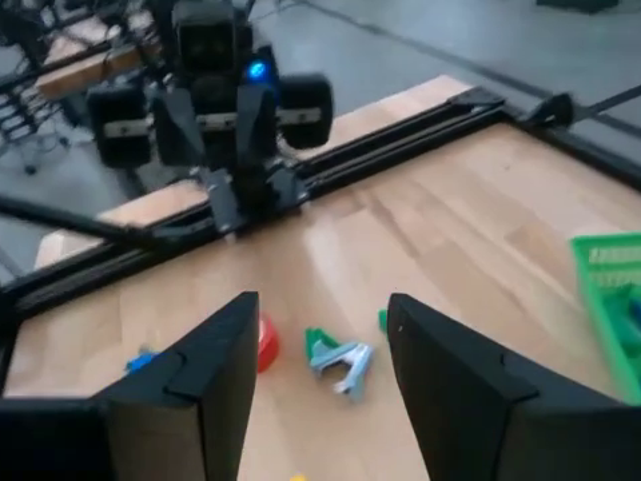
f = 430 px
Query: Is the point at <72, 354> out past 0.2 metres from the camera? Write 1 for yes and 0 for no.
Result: 1
